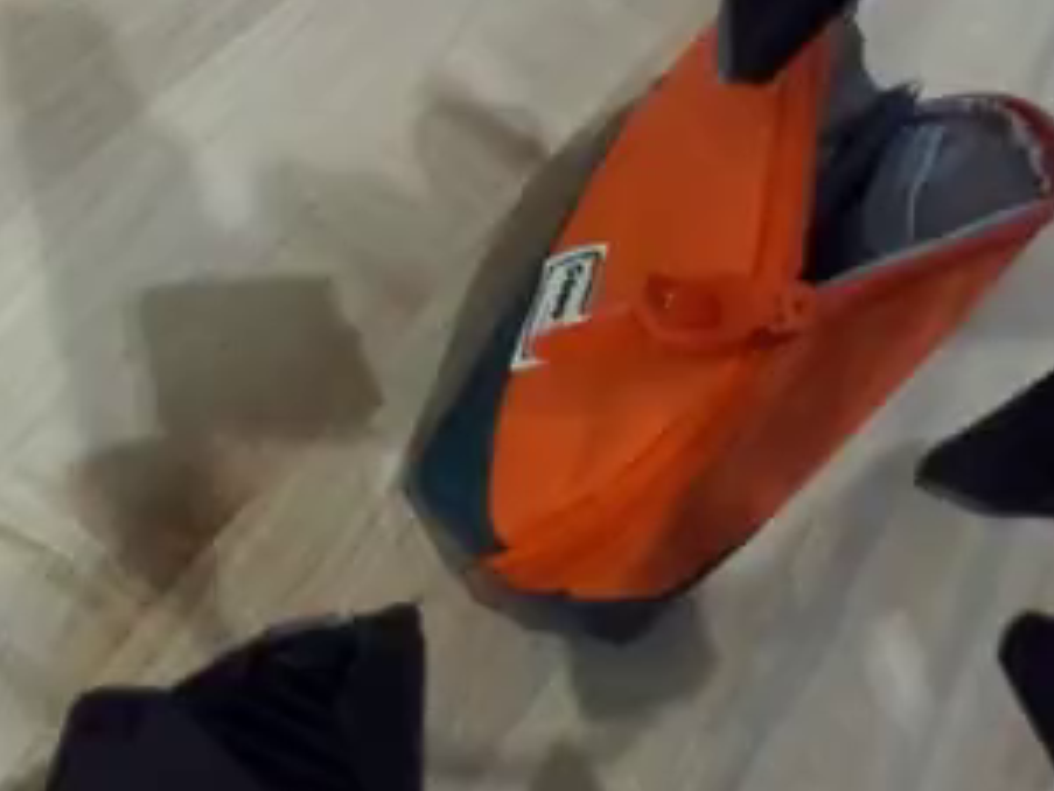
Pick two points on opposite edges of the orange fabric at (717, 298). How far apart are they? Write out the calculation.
Actual size ≈ 9.5 cm
Edges: (590, 188), (860, 422)
Apparent size = √((860 − 590)² + (422 − 188)²) = 357 px
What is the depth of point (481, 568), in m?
0.344
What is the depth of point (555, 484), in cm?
30.2
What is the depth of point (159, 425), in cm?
31.8
